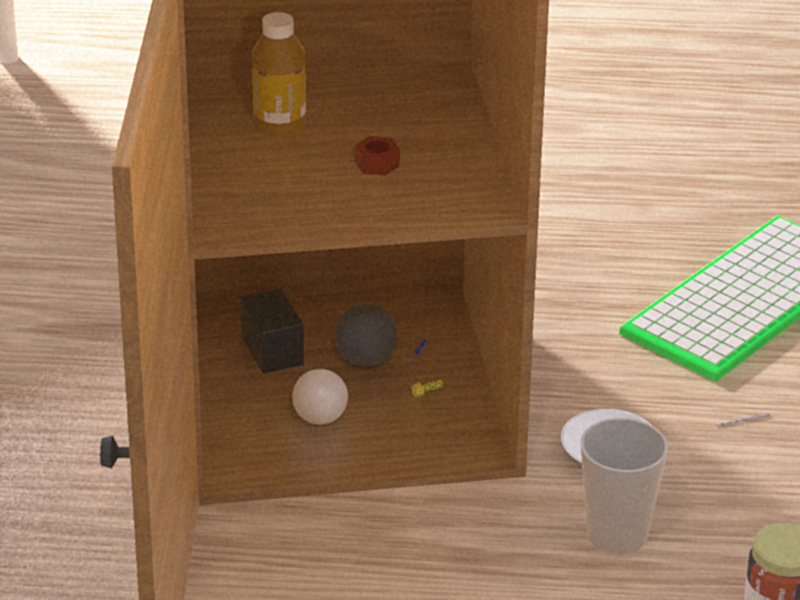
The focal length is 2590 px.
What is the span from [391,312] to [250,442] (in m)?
0.274

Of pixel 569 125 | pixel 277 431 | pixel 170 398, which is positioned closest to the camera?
pixel 170 398

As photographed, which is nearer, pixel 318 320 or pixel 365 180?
pixel 365 180

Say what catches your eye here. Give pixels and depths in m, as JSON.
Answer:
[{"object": "box", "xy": [272, 331], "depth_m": 2.724}, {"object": "bottle", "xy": [278, 78], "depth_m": 2.544}]

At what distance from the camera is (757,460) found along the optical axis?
2657mm

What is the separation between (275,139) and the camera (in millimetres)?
2576

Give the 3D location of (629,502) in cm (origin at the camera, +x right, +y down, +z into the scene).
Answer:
(22.0, 19.4, 248.7)

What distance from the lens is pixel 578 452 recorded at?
2.656 meters

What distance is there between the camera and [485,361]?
9.062 feet

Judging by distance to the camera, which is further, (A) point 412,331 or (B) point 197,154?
(A) point 412,331

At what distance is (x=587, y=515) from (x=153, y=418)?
539mm

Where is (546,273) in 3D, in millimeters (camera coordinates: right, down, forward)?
(166, -30, 2931)

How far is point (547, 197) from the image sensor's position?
3062 mm

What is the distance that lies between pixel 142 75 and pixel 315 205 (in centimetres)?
41.9

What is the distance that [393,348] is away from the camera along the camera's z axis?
2747 mm

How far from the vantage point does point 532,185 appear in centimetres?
242.9

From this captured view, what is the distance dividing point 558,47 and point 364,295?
25.25 inches

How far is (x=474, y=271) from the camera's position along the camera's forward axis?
2.788 m
